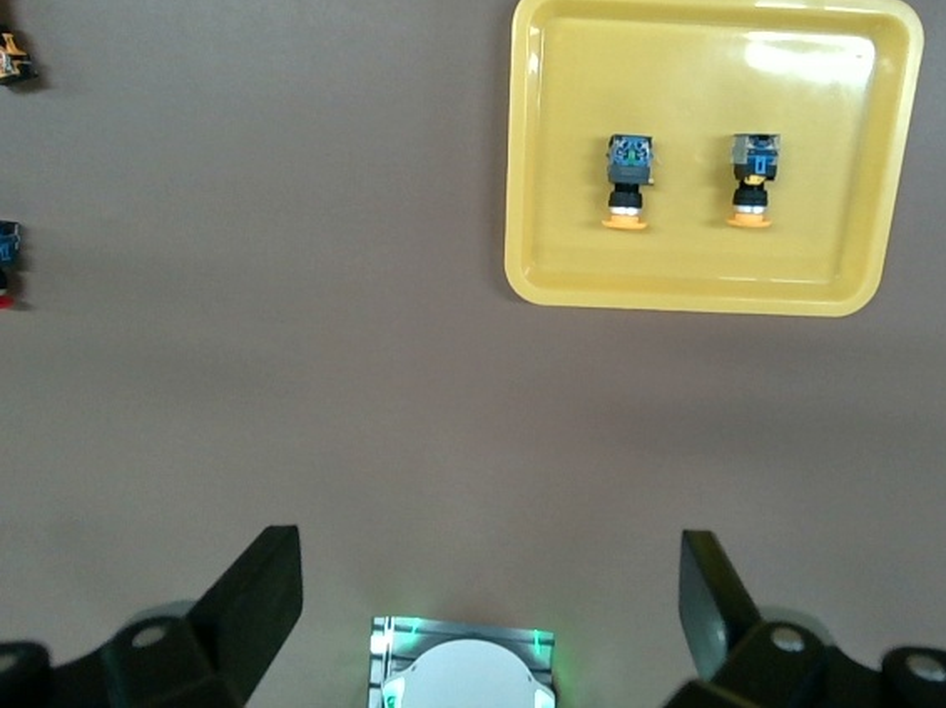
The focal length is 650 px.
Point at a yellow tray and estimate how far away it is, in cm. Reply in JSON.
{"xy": [689, 65], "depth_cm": 54.5}
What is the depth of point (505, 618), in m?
0.692
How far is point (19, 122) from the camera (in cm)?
55.2
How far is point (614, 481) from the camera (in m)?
0.649
